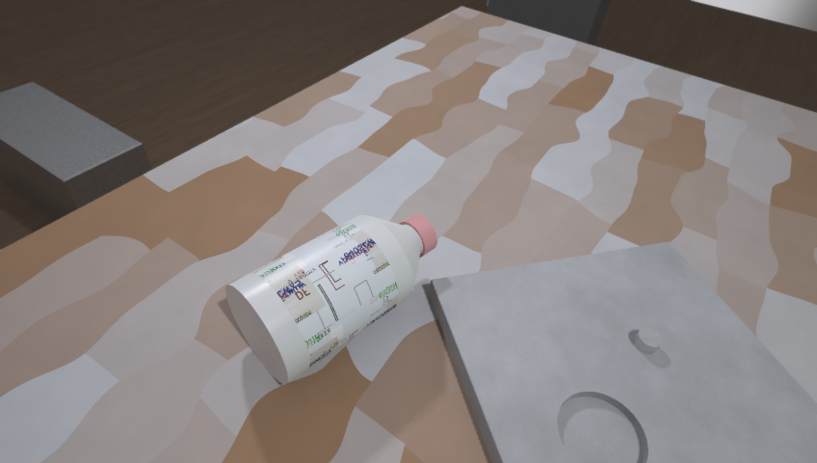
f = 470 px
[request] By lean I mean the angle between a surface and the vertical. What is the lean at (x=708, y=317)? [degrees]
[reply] 90
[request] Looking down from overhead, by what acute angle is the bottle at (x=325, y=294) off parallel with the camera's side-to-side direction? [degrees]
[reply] 43
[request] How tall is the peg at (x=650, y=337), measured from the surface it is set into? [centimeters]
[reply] 0.9
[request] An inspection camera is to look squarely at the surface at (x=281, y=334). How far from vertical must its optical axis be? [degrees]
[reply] 46
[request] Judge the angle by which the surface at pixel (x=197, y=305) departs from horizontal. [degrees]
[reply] 0
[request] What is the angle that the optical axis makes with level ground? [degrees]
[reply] 44
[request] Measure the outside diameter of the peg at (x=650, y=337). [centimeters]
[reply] 1.5
